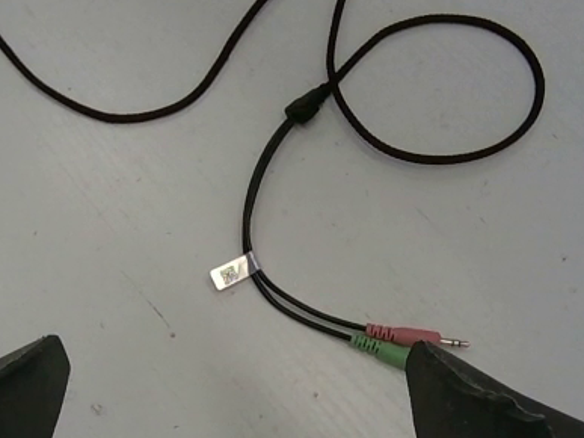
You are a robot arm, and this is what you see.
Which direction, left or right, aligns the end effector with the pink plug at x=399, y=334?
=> right
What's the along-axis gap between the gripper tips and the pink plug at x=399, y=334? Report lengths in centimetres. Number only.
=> 7.6
